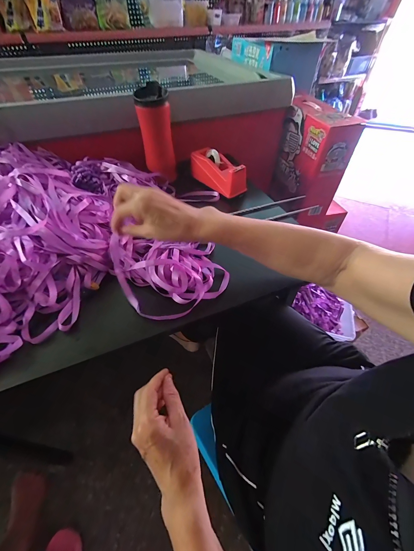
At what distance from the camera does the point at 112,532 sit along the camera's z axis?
2.411 ft

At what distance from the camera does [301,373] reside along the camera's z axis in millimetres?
447

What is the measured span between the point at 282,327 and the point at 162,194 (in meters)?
0.38

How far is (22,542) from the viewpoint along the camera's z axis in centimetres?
74.3

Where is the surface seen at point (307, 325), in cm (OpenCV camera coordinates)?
(22.8, 11.4, 53.8)

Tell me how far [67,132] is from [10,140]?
12.2 centimetres

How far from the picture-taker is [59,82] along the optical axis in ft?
6.20

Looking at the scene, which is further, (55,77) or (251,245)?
(55,77)

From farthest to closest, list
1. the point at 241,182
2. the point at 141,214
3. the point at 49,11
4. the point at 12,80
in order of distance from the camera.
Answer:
1. the point at 12,80
2. the point at 49,11
3. the point at 241,182
4. the point at 141,214

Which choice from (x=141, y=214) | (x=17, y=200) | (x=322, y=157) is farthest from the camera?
(x=322, y=157)

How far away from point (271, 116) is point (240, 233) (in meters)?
0.57

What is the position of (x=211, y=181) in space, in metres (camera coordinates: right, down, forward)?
(0.012, -0.231, 0.581)

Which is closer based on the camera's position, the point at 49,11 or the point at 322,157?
the point at 322,157

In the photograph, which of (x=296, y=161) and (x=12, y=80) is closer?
(x=296, y=161)

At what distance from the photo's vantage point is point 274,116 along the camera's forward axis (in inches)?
27.72

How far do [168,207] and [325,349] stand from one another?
16.82 inches

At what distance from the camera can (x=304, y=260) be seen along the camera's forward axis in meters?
0.33

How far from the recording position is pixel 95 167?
0.56 meters

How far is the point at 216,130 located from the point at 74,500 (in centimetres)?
126.4

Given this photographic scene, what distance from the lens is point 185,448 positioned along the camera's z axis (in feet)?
0.90

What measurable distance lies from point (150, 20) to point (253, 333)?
2589 mm

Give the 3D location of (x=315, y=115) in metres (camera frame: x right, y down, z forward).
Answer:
(0.302, -0.448, 0.661)

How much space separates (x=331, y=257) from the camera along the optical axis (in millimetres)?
320
